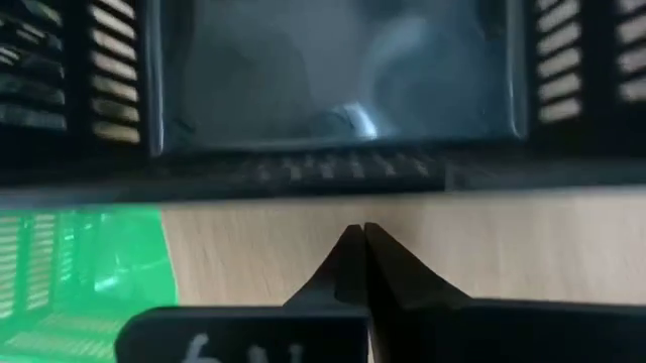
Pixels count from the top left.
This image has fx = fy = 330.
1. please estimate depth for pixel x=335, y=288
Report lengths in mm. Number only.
64
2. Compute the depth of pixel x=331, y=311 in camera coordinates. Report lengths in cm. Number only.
3.5
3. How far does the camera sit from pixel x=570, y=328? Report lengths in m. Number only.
0.035
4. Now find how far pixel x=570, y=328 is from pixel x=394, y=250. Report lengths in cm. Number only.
5.0
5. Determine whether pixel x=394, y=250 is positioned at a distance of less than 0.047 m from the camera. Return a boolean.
False
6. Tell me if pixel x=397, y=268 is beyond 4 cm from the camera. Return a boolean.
True
